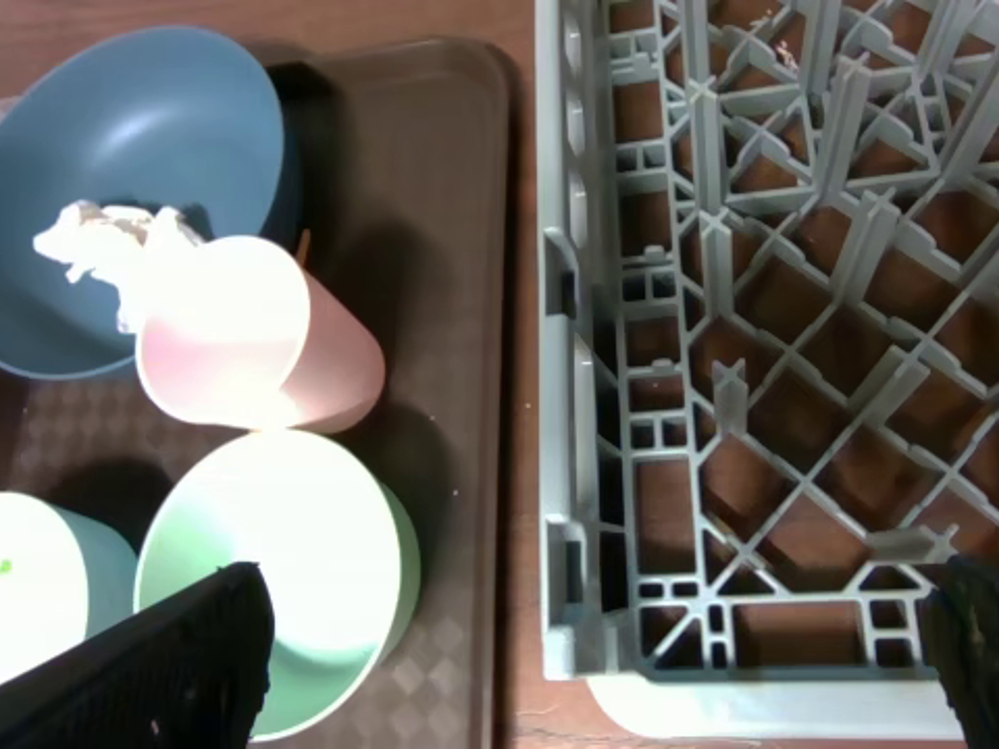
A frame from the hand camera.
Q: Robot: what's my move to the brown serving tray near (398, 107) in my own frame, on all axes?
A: 4.3 in left, 1.9 in up and 13.2 in forward in the hand's frame.
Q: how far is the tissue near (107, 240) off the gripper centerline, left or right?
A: 10.4 in left to line up with the tissue near (107, 240).
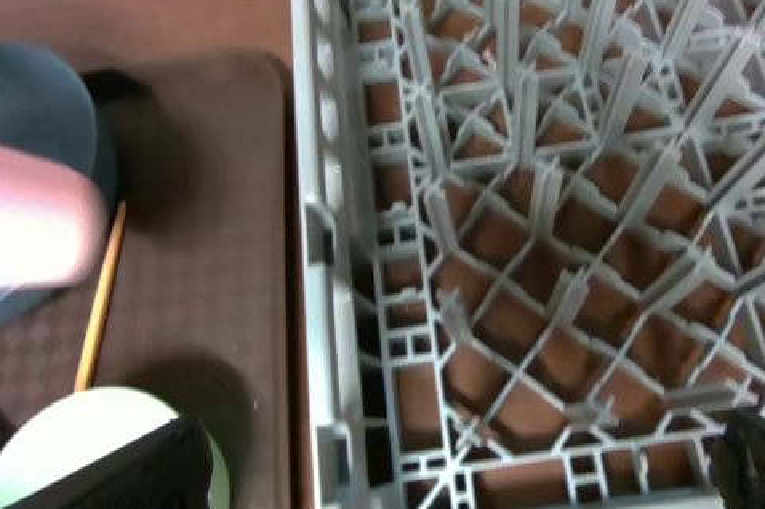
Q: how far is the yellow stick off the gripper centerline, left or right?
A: 8.9 in left to line up with the yellow stick.
